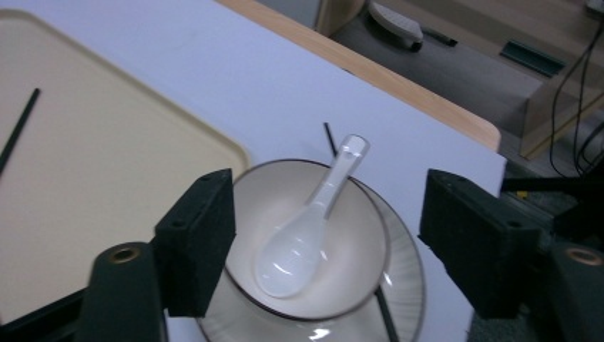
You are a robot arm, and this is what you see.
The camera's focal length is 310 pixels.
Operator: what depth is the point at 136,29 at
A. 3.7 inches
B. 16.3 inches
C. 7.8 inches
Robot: B
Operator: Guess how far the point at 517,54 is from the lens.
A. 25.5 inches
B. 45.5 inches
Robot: B
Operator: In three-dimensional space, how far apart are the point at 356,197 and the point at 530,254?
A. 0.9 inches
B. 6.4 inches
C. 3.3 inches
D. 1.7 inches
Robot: B
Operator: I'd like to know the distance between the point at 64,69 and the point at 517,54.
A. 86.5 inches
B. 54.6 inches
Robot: B
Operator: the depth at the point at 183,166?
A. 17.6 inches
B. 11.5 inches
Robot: B
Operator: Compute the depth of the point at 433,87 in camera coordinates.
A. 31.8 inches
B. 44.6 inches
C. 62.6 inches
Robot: C
